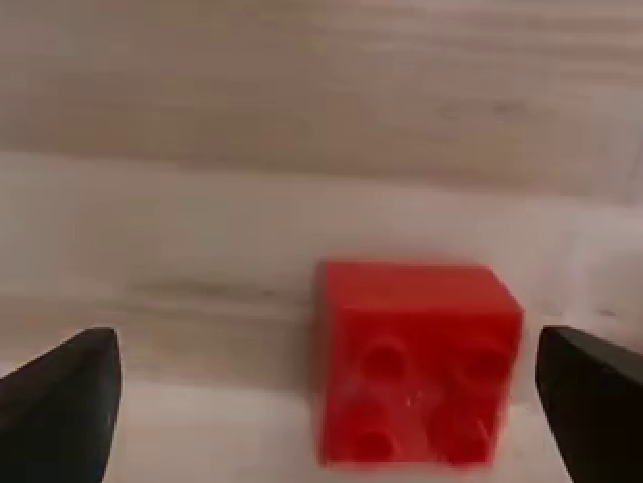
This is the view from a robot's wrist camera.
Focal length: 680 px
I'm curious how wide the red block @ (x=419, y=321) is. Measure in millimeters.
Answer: 32 mm
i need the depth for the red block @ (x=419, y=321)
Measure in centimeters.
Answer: 11.2 cm
